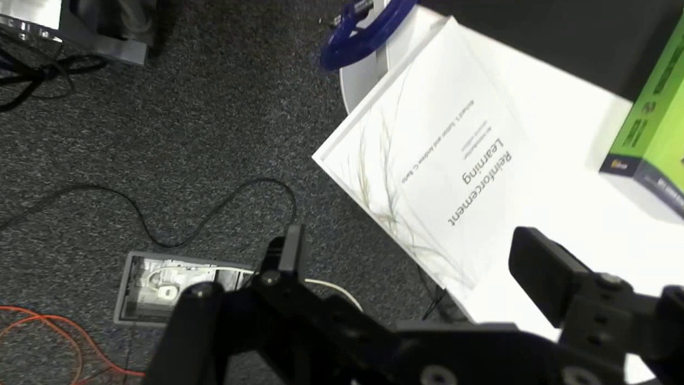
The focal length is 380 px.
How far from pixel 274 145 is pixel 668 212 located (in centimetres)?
86.1

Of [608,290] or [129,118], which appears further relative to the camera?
[129,118]

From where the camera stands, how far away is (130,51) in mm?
831

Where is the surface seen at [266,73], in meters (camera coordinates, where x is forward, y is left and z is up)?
(1.027, 0.207, 0.326)

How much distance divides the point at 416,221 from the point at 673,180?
0.39 metres

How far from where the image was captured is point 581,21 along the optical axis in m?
0.45

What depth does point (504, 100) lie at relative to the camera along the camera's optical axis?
0.39m

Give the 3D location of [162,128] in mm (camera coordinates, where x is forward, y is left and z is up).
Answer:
(961, 463, 165)

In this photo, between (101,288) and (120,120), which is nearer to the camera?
(120,120)

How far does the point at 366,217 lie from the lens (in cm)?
123.2

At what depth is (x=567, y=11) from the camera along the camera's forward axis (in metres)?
0.45

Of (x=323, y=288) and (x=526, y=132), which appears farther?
(x=323, y=288)

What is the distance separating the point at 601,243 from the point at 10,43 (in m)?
1.07

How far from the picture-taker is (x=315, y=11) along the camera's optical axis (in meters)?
1.04

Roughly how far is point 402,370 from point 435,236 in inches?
12.84

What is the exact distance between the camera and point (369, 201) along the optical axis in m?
0.35

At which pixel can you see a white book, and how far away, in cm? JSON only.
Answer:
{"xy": [426, 154], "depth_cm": 36.6}

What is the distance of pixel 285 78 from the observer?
104.9cm
